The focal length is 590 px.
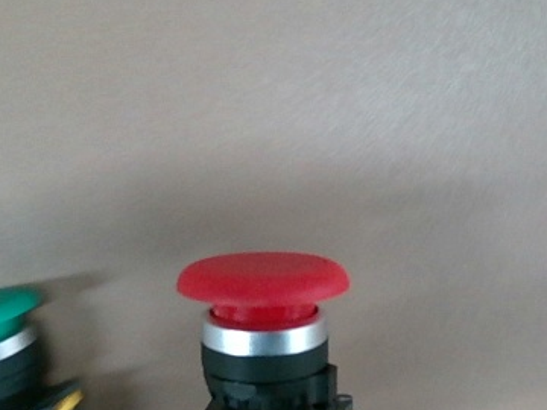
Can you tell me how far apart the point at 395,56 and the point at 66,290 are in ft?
0.460

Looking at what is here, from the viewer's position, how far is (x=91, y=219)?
0.209 metres

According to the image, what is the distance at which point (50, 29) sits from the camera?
204 mm

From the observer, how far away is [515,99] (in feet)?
0.638

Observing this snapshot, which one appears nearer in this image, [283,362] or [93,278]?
[283,362]

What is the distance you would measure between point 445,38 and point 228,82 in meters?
0.073

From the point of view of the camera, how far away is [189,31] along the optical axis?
0.201 metres

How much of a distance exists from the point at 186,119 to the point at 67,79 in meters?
0.042

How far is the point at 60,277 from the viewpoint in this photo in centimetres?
21.2

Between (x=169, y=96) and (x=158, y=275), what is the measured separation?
6.2 cm

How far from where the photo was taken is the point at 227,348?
0.421 ft

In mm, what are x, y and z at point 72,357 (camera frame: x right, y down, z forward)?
(-73, 56, 215)

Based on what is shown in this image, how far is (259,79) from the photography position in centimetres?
20.0

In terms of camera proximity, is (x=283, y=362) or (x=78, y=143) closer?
(x=283, y=362)

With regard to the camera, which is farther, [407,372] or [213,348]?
[407,372]

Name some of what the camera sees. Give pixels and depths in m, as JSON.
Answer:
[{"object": "red button", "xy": [262, 348], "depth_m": 0.126}]

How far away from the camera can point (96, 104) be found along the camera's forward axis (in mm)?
205

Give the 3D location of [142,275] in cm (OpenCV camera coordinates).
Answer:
(-4.6, 2.5, 21.0)
